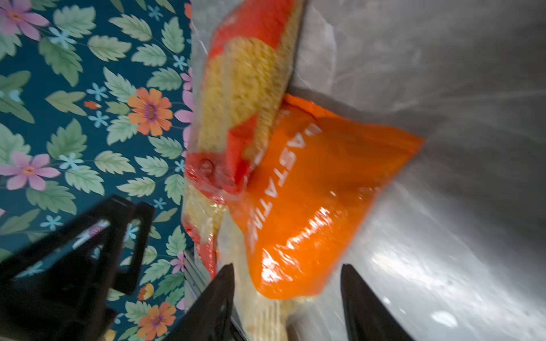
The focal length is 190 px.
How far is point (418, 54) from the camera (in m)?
0.130
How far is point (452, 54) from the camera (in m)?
0.118
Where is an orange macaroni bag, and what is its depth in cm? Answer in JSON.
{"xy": [330, 161], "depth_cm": 13.6}
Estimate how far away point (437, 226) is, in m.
0.127
